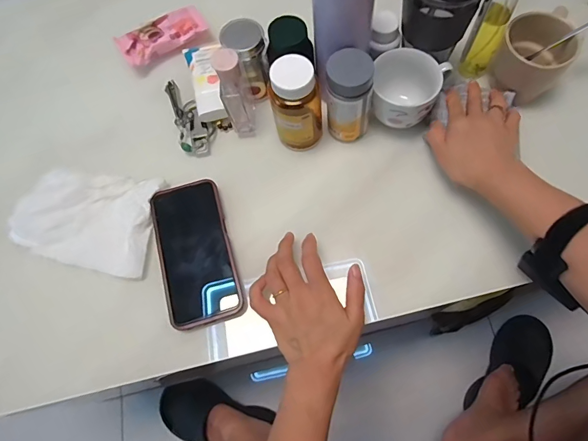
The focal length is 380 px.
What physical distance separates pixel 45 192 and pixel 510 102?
572 mm

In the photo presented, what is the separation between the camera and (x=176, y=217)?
0.46 m

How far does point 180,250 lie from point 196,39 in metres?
0.31

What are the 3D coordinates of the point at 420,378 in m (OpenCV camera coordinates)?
(0.269, 0.337, 0.795)

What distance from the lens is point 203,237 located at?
1.471ft

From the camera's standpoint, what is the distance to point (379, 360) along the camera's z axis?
31.63 inches

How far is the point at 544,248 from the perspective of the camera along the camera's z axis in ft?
1.07

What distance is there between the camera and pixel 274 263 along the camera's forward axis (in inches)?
15.92

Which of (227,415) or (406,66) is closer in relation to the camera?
(406,66)

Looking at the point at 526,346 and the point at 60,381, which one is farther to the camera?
the point at 526,346

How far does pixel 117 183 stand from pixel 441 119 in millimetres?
398

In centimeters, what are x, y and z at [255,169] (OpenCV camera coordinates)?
(-5.0, -6.8, 52.0)

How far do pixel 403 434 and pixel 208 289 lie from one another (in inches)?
22.43

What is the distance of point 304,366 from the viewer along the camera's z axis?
375 millimetres

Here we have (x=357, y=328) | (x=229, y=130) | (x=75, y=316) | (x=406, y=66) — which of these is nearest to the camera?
(x=357, y=328)

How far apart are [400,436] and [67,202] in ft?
2.31

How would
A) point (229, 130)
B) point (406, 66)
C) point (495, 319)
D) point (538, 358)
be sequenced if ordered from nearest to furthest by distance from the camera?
1. point (406, 66)
2. point (229, 130)
3. point (538, 358)
4. point (495, 319)

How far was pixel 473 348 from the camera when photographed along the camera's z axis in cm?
80.0

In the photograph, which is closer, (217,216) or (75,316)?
(217,216)

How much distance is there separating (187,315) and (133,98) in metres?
0.31

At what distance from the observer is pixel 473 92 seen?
18.49 inches

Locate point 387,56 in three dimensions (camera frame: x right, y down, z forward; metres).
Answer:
(0.111, -0.195, 0.447)

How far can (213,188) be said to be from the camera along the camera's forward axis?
47.2 cm
